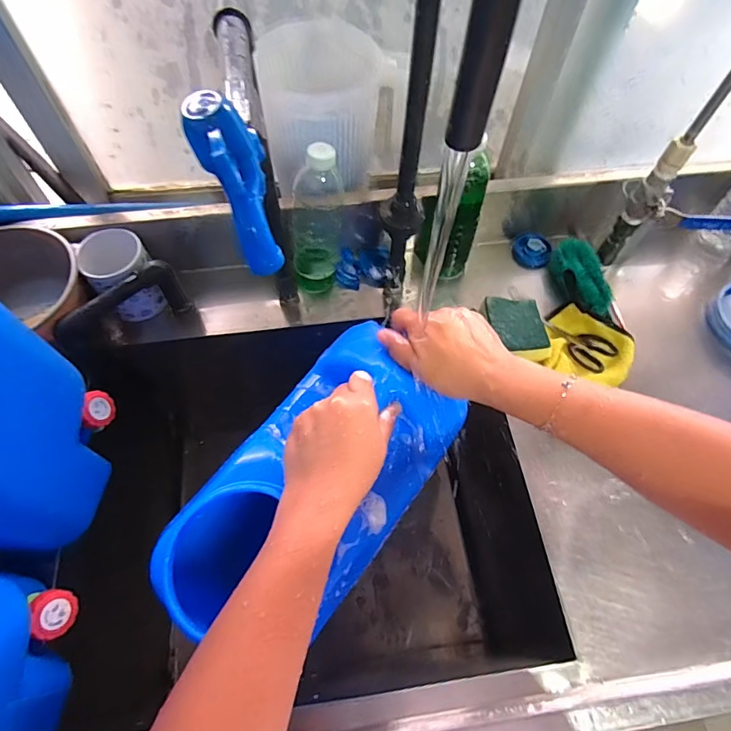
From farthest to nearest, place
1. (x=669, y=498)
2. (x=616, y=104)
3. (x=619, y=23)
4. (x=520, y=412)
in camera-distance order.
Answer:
(x=616, y=104), (x=619, y=23), (x=520, y=412), (x=669, y=498)

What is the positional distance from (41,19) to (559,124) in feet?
2.156

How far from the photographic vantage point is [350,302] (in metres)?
0.654

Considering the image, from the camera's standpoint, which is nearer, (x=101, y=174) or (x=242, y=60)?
(x=242, y=60)

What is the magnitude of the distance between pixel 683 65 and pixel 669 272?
0.316 m

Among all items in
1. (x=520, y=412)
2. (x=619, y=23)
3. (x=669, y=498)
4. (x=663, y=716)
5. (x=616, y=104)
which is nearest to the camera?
(x=669, y=498)

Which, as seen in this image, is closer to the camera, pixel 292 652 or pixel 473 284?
pixel 292 652

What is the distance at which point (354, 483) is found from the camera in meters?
0.347

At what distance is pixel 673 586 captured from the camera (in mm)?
482

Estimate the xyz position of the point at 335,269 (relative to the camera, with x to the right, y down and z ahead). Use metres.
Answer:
(-0.043, -0.134, 0.641)

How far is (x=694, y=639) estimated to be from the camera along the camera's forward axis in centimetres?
46.2

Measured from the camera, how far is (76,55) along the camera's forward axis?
55.1 cm

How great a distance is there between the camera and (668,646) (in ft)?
1.514

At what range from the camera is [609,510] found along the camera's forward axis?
515mm

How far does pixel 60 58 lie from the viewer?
55.1cm

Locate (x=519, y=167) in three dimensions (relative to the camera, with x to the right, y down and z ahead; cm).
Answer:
(23.4, -30.0, 69.2)

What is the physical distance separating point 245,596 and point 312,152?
1.420 feet

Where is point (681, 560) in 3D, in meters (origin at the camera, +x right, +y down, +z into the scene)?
(0.338, 0.209, 0.490)

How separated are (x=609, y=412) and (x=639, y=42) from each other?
0.521m

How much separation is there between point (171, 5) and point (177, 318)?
1.191 ft

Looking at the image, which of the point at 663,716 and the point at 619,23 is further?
the point at 619,23

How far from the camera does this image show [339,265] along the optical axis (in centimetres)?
66.1

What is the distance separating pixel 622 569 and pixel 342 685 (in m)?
0.479
